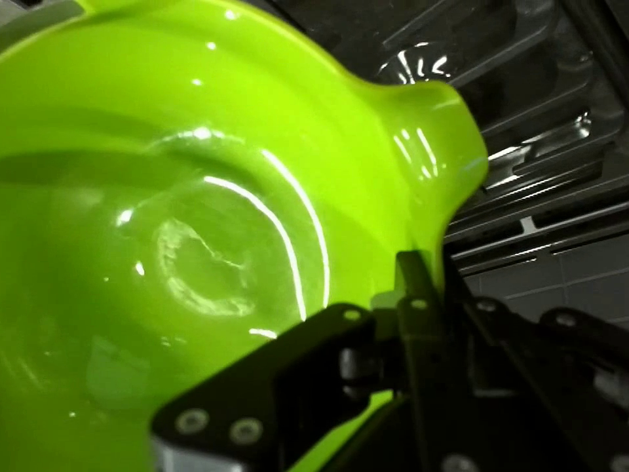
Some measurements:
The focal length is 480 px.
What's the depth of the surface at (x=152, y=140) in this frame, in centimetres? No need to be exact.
20cm
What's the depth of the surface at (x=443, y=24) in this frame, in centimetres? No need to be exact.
37cm
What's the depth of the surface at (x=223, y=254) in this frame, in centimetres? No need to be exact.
21cm
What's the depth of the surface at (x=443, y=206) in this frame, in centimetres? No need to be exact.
16cm
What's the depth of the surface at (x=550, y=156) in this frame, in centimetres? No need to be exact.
42cm
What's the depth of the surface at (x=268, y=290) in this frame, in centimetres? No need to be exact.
21cm
